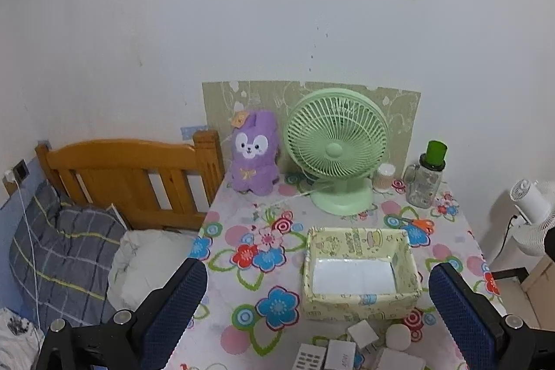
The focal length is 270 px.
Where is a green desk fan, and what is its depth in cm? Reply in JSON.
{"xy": [335, 131], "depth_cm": 50.4}
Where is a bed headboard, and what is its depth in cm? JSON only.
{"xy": [112, 169], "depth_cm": 77.7}
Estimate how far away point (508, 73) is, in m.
0.607
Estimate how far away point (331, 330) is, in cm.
44.0
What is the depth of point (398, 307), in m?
0.417
